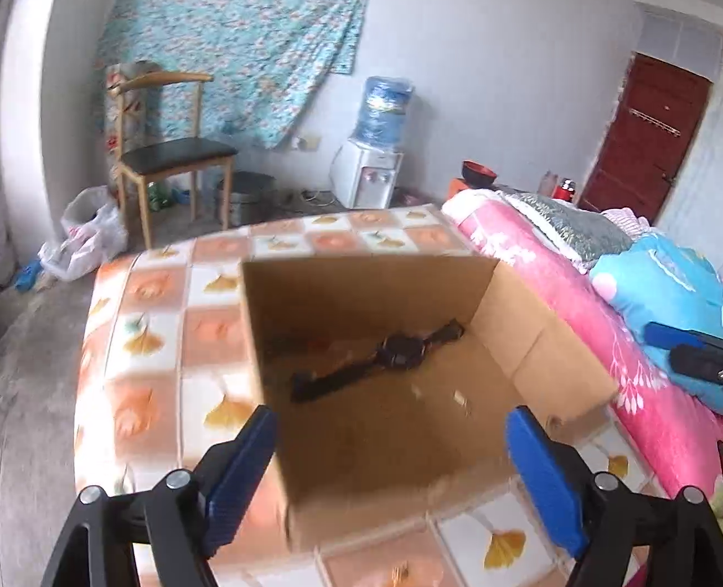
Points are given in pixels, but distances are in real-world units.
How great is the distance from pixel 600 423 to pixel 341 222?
53.7cm

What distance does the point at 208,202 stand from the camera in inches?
61.93

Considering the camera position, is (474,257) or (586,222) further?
(586,222)

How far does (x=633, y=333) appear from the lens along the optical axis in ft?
1.538

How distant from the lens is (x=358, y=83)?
1.619 m

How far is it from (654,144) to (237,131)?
3024 mm

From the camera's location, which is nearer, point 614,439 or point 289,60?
point 614,439

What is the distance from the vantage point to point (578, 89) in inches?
75.36

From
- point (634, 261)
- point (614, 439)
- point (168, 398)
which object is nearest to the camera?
point (168, 398)

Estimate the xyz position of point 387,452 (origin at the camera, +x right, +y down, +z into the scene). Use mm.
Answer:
(22, 141, 278)

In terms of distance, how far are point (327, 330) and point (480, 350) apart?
0.642ft

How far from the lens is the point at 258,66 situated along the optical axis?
1.386 m

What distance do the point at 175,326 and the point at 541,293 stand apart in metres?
0.578

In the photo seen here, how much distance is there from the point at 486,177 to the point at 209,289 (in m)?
1.137

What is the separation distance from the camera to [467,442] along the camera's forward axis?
0.976 ft

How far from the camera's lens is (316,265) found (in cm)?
31.3

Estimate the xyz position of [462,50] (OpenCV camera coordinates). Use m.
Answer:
(0.565, -1.492, 1.607)

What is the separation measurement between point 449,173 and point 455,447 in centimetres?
216.5

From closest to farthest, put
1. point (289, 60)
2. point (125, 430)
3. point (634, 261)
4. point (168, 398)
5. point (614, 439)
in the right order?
point (125, 430), point (168, 398), point (614, 439), point (634, 261), point (289, 60)

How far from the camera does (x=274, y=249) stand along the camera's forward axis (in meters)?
0.511

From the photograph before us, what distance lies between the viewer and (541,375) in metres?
0.328

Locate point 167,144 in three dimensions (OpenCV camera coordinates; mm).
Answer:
(-771, -601, 1094)
